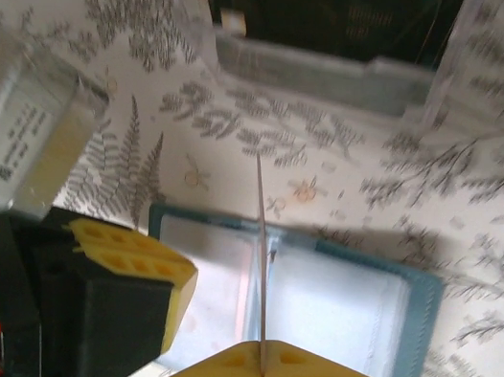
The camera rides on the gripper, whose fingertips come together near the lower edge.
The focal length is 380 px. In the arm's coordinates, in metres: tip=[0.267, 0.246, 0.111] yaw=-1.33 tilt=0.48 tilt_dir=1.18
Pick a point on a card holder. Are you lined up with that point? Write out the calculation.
Card holder: pixel (340, 303)
Where the gripper would land: (333, 262)
Error right in the image ≈ 0.003 m
Error up in the image ≈ -0.020 m
Image right, in the arm's axes = (cos(yaw), sin(yaw)) = (cos(-1.33), sin(-1.33)) = (0.238, -0.971)
Image up, in the arm's axes = (-sin(yaw), cos(yaw)) = (0.971, 0.238)
Move = error right * image right + error up * image up = 0.003 * (0.238, -0.971) + (-0.020) * (0.971, 0.238) = (-0.019, -0.008) m
Goal = tip + move = (0.267, 0.246) + (-0.019, -0.008) = (0.248, 0.238) m
Distance to move = sqrt((-0.019)^2 + (-0.008)^2) = 0.021 m
Lined up (within 0.02 m)? 0.021 >= 0.02, so no
